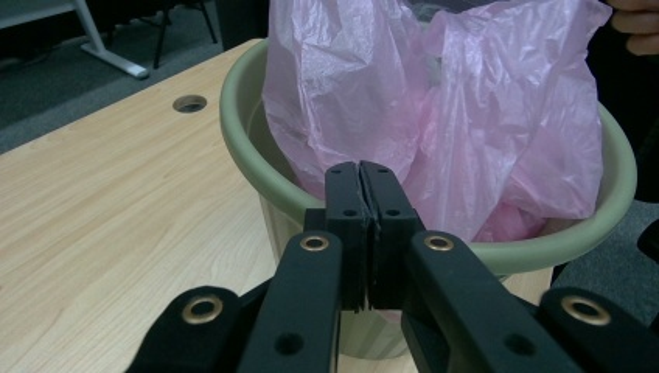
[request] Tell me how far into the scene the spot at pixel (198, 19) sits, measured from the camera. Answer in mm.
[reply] I'd estimate 2273 mm.
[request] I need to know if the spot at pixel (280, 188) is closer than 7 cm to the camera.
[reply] No
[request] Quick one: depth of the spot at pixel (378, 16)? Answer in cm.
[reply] 14.9 cm from the camera.
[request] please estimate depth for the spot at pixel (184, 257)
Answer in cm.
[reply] Maybe 32.9 cm.
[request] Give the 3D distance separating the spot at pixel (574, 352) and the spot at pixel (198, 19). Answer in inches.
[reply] They're about 105.2 in apart.
